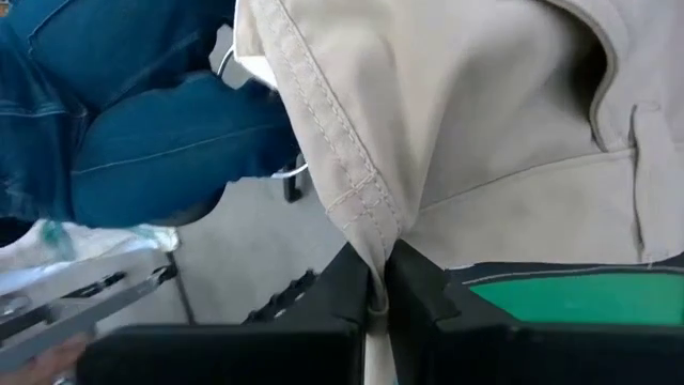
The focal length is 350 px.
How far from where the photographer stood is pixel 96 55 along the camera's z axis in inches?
19.76

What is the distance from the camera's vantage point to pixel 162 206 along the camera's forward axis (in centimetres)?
58.3

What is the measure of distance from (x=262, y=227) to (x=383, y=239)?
57.08 inches

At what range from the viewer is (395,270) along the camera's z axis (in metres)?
0.082

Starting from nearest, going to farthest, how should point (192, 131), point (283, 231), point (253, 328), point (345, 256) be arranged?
1. point (253, 328)
2. point (345, 256)
3. point (192, 131)
4. point (283, 231)

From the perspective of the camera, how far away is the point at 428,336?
0.064m

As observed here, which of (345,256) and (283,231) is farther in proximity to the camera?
(283,231)

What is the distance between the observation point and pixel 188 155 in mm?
504

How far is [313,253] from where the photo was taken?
138.9 centimetres

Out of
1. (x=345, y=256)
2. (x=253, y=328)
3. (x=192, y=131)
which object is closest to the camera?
(x=253, y=328)

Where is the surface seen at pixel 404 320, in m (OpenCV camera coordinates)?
(0.015, 0.029, 0.079)

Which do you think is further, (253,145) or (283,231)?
(283,231)

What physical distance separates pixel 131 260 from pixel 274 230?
104.0 cm

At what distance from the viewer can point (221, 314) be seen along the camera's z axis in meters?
1.760

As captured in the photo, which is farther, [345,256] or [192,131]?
[192,131]

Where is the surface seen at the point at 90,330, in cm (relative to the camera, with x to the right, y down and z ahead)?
(-129.0, 70.4, 176.1)

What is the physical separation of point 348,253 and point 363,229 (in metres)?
0.011

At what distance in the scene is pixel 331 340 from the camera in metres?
0.034

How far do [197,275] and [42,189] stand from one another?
4.455 ft

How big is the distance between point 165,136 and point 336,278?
0.511 m

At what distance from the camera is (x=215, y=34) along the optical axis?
0.529m

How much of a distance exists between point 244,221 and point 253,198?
13.2cm

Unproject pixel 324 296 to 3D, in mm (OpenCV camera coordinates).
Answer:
(-3, 19, 64)
